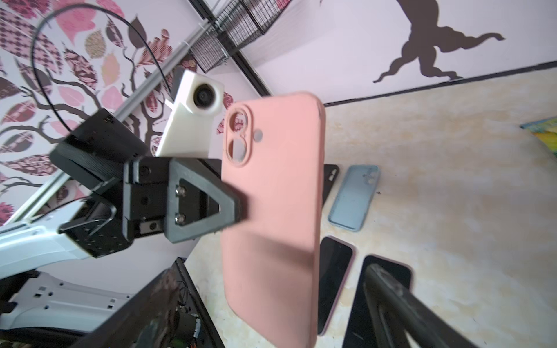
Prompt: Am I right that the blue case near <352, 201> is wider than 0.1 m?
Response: Nope.

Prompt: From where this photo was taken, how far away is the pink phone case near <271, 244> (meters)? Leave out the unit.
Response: 0.121

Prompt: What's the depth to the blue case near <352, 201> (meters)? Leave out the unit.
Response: 0.427

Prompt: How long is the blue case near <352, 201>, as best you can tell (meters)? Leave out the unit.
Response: 0.151

